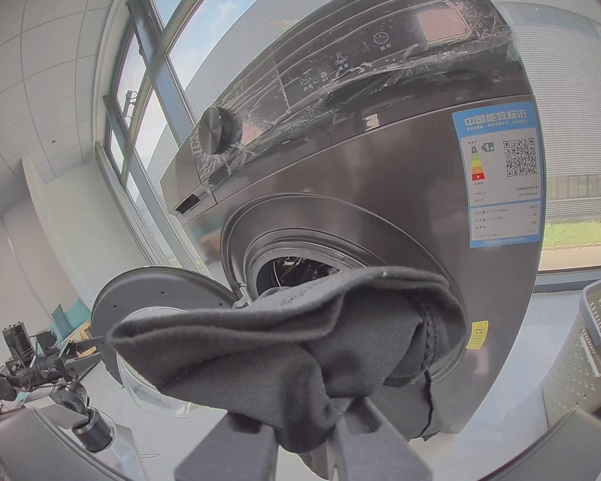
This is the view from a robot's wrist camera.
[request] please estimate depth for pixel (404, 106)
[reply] 115 mm
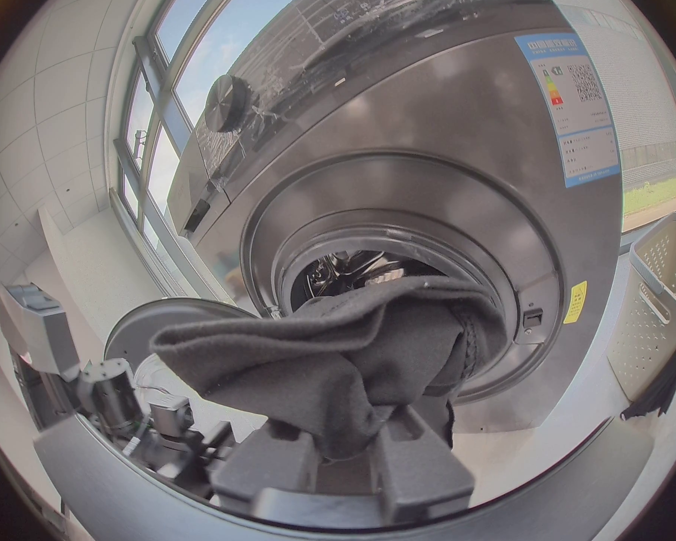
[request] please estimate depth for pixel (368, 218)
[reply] 170 mm
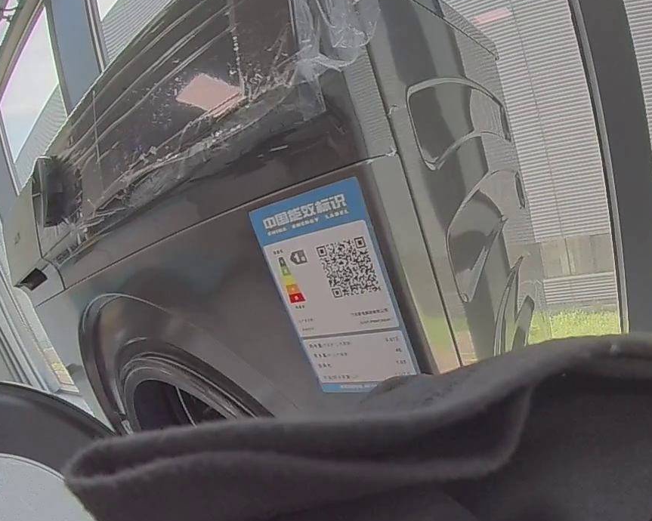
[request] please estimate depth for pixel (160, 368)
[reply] 342 mm
